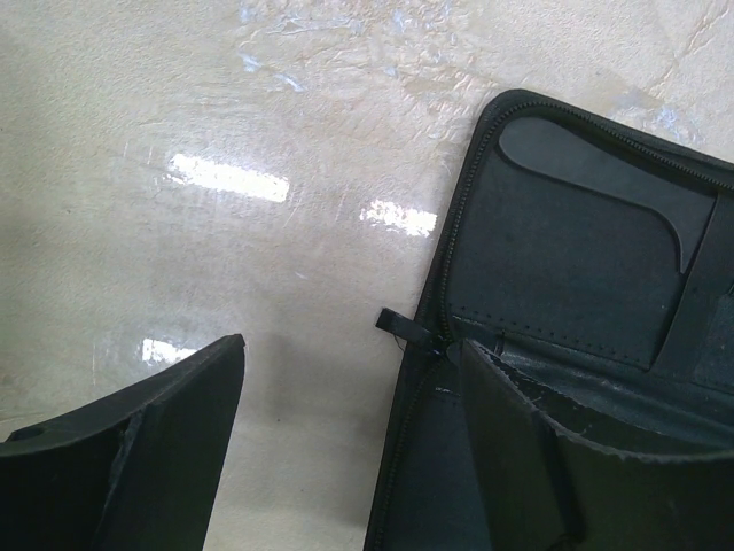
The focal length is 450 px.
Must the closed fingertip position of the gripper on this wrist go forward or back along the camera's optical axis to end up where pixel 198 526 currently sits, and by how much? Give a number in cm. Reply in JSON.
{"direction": "back", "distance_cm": 3.8}

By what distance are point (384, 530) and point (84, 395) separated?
130 mm

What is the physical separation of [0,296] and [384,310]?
147mm

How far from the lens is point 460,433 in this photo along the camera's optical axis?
17.0cm

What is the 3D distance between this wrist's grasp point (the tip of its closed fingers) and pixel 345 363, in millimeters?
33

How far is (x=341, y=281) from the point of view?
0.178 meters

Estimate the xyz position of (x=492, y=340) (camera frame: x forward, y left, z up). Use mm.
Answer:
(175, -46, -24)

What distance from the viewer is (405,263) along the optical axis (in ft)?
0.588

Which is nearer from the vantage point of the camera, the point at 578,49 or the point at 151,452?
the point at 151,452

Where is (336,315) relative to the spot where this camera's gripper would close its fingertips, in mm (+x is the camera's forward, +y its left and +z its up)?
(30, 7, 10)

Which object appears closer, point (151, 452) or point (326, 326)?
point (151, 452)

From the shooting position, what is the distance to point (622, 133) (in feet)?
0.558

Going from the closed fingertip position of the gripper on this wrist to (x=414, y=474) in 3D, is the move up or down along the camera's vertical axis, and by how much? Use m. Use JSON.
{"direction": "down", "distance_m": 0.051}

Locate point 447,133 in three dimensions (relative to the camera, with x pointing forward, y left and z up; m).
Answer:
(0.177, -0.029, 0.058)

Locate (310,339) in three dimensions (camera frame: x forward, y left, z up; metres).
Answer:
(0.178, 0.026, -0.024)

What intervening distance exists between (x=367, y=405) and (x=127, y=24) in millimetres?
173

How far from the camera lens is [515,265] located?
17.5cm

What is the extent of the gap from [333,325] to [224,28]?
0.399ft

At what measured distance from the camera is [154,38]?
16.7 cm

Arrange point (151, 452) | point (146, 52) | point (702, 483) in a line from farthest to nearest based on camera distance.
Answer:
1. point (146, 52)
2. point (151, 452)
3. point (702, 483)

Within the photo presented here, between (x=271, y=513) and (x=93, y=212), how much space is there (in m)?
0.138

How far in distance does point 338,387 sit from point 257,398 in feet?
0.108

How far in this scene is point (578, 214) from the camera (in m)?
0.174

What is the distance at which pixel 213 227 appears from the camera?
17.3 centimetres

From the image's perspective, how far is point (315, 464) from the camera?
182 millimetres

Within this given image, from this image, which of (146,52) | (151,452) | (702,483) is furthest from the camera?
(146,52)
